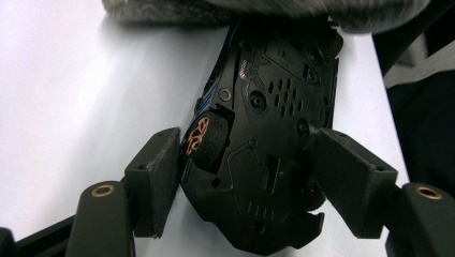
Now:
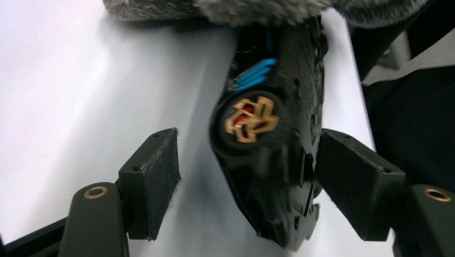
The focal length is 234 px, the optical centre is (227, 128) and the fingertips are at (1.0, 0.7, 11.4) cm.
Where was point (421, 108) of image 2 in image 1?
[447, 113]
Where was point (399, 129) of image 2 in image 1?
[425, 134]
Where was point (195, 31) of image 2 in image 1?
[200, 30]
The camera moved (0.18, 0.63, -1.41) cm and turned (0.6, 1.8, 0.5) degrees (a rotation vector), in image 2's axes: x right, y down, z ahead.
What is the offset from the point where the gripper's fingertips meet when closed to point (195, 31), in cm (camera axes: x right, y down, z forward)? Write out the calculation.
In image 1: (200, 30)
Lens distortion: small
Corrected for the turn = (200, 30) rotated by (-0.6, -1.8, -0.5) degrees = (192, 33)
Disparity in x = 192 − 195 = -3 px, too small to triangulate
Depth by eye ≈ 16.8 cm
Right of the camera = (x − centre x) × depth / focal length = (195 − 227) × 16.8 / 234 = -2.3 cm
Down from the camera = (y − centre y) × depth / focal length = (31 − 128) × 16.8 / 234 = -7.0 cm
From the fingertips = (right, down, depth) − fingertips = (-2.3, -7.0, 16.8) − (1.0, 0.7, 11.4) = (-3.3, -7.7, 5.4) cm
If I closed now, would that point be between the fingertips? no
